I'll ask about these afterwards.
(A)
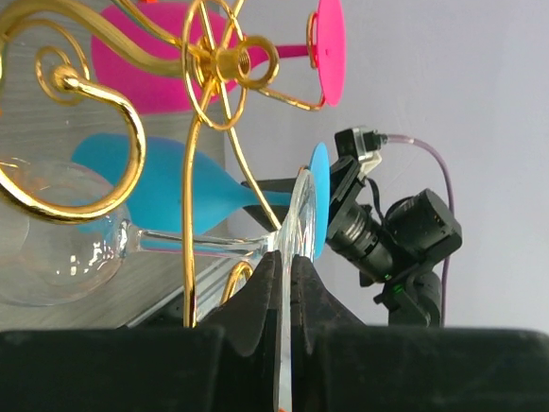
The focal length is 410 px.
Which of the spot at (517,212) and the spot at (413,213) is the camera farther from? the spot at (517,212)
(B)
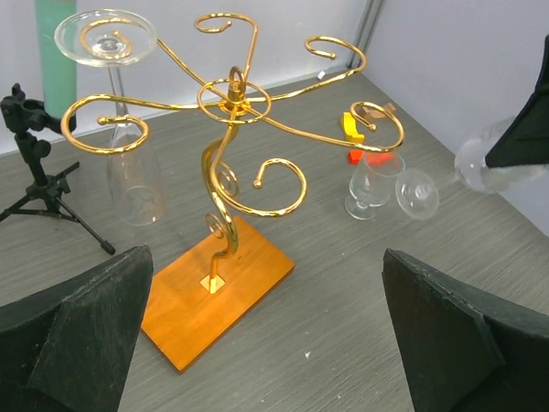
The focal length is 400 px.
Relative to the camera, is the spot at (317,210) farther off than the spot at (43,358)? yes
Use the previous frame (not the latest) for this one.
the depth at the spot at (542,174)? ~67.5 cm
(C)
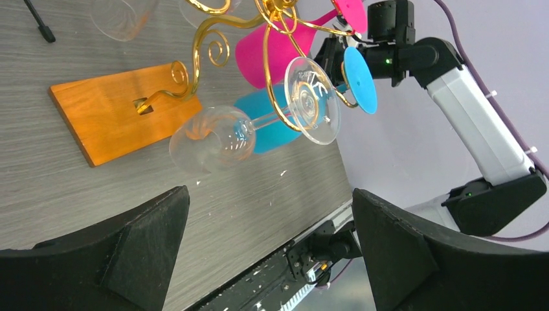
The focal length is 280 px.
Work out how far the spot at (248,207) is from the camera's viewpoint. ~58.4 cm
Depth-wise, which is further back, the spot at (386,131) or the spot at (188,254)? the spot at (386,131)
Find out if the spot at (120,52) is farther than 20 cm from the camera yes
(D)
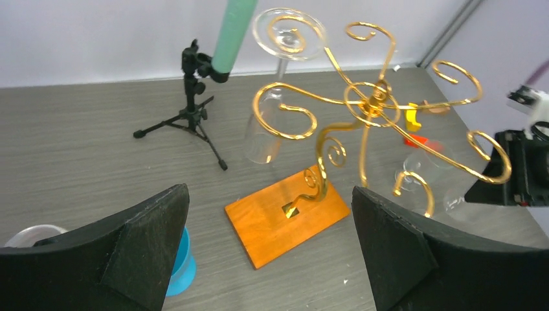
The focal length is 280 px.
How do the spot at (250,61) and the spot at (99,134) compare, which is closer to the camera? the spot at (99,134)
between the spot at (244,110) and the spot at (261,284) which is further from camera the spot at (244,110)
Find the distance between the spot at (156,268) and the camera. ~10.9 cm
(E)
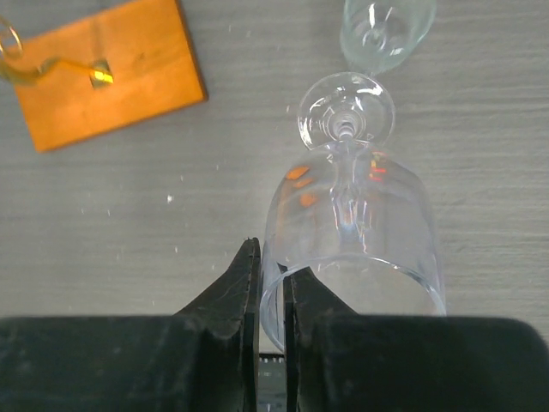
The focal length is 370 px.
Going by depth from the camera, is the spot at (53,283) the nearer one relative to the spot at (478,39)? no
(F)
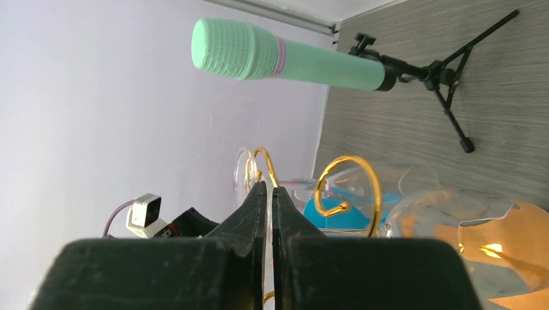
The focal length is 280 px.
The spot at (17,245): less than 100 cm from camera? yes
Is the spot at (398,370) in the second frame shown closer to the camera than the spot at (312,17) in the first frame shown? no
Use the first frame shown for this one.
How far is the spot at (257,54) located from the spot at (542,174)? ~61.3 cm
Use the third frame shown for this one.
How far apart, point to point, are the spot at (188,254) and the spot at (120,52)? ~35.7 cm
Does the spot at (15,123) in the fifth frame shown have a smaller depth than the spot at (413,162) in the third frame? yes
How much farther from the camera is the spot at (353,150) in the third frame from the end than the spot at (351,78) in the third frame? 36.2 cm
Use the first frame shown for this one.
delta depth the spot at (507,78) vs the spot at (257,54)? ~37.3 cm
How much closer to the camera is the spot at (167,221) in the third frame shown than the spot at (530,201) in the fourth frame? 23.0 cm
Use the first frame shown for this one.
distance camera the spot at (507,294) ~74.5 cm
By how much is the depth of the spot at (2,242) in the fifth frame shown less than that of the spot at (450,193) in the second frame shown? 26.7 cm
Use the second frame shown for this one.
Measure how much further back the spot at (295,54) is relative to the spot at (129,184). ~47.4 cm
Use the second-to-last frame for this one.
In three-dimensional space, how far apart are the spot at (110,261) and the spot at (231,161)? ~20.0 cm
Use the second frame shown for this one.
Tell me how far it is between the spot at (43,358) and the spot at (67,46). ~26.0 cm
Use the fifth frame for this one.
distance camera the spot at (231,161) ~42.6 cm
